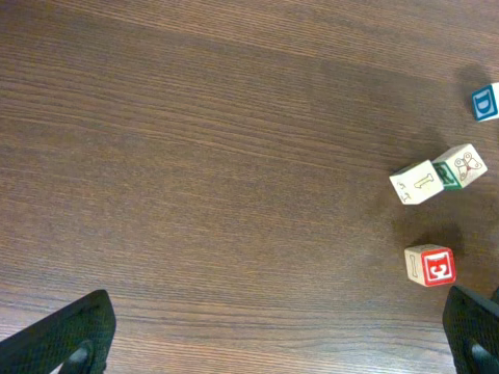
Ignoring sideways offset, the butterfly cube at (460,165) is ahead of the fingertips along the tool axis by twenty-one centimetres.
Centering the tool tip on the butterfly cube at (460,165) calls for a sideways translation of sixteen centimetres to the right.
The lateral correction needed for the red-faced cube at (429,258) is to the right.
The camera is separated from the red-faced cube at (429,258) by thirty centimetres.
